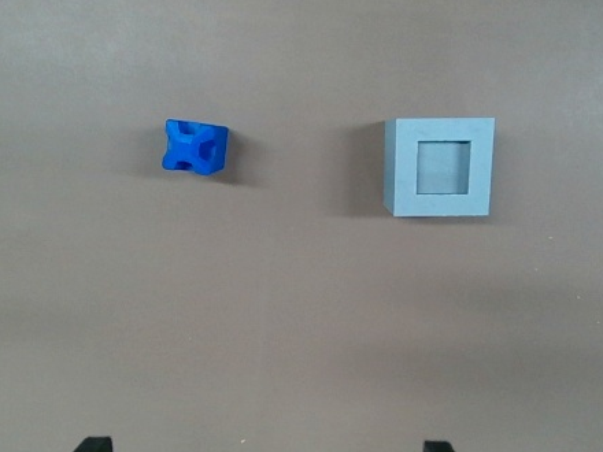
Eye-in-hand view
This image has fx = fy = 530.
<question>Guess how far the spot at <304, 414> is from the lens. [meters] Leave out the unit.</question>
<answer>0.623</answer>
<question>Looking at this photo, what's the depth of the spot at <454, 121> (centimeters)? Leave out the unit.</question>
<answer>48.3</answer>
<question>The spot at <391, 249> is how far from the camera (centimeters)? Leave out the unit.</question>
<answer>58.6</answer>
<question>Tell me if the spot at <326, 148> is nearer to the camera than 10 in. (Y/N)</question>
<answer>N</answer>
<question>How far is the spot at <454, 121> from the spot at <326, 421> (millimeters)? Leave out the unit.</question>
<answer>376</answer>
